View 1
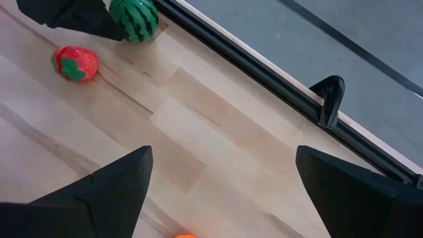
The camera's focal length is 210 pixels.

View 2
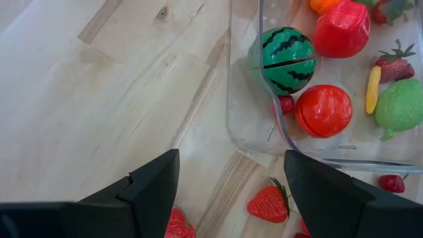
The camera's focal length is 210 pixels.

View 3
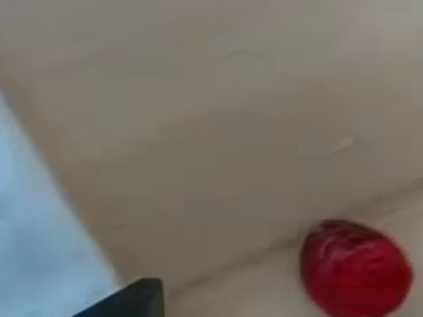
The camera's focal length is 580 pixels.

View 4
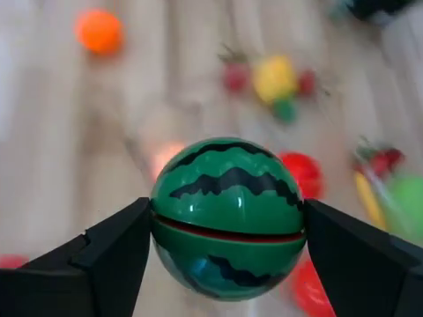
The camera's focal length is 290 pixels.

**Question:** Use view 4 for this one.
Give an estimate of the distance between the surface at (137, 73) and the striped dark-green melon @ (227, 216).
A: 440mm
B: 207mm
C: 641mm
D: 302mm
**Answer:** D

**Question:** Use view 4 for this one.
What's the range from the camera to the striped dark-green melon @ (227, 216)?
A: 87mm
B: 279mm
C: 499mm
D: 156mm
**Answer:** A

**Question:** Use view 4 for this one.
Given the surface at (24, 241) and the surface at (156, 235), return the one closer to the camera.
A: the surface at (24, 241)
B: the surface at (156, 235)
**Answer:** B

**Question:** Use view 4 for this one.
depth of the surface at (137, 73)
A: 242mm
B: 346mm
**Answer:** B

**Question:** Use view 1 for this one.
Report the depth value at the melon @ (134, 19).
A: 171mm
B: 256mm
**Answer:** B

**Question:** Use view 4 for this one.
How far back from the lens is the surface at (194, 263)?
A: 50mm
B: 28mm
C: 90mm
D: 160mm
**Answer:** C

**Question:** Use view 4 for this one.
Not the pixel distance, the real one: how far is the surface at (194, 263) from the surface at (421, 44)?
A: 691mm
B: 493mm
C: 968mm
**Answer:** B

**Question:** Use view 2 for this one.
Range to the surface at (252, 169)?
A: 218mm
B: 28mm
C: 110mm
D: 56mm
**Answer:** A

